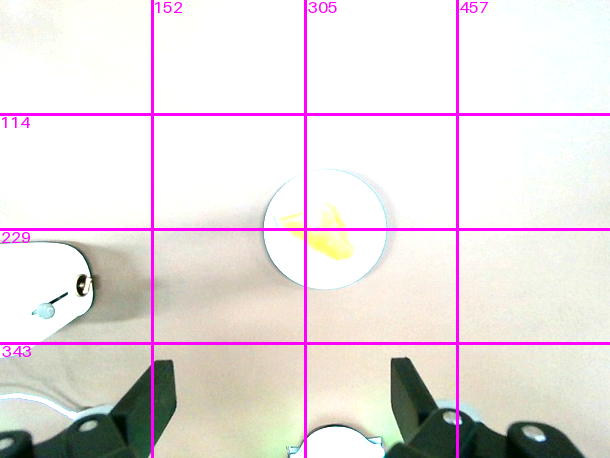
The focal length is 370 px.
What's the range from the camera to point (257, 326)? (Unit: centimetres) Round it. The picture puts point (257, 326) at a depth of 67 centimeters.
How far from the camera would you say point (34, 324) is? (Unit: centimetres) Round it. The distance from the camera to point (34, 324) is 51 centimeters.
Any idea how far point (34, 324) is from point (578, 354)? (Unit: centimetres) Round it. Point (34, 324) and point (578, 354) sit about 91 centimeters from each other.
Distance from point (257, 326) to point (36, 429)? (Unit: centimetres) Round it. The estimated distance from point (257, 326) to point (36, 429) is 50 centimeters.
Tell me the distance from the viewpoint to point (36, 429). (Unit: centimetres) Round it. In camera coordinates, point (36, 429) has a depth of 72 centimeters.
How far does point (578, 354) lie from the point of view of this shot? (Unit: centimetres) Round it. The distance from the camera to point (578, 354) is 68 centimeters.
